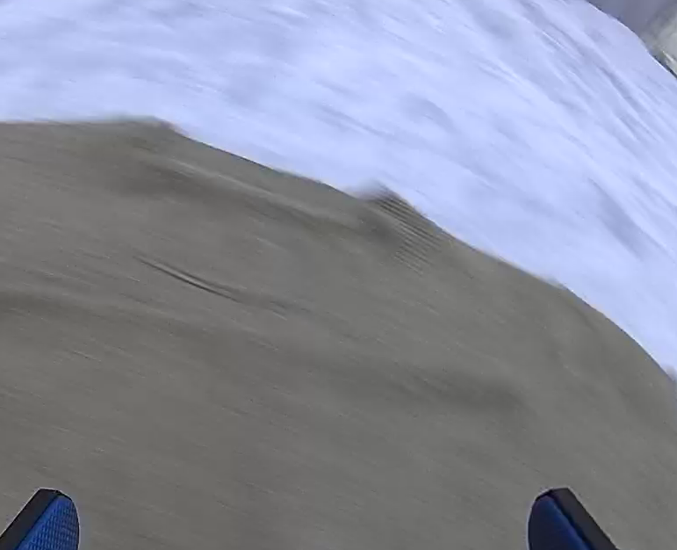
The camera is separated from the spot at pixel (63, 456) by 14cm.
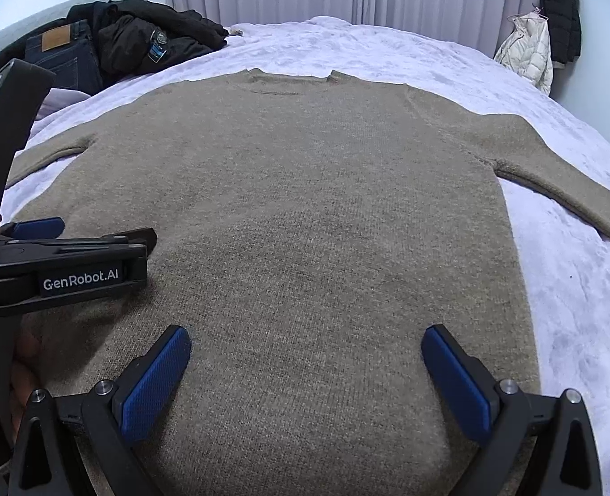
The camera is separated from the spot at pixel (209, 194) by 16cm.
